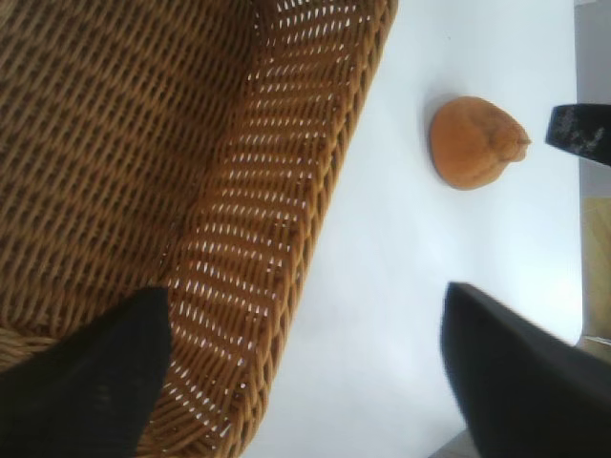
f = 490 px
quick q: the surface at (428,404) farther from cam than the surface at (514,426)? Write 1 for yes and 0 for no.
1
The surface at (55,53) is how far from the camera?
0.235 m
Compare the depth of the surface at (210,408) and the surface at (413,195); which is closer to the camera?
the surface at (210,408)
